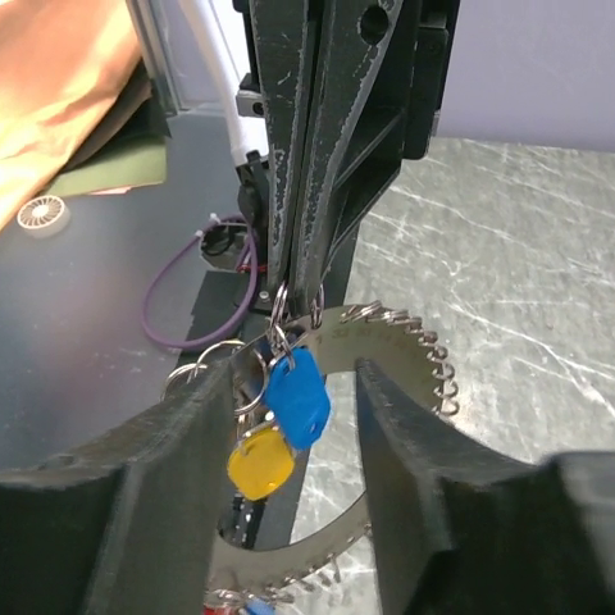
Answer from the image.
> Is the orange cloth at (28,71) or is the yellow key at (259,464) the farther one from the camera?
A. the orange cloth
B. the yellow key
A. the orange cloth
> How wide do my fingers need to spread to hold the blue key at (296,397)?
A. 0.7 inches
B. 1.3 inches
A. 0.7 inches
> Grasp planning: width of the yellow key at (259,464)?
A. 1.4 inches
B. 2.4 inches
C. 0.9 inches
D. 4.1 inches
C. 0.9 inches
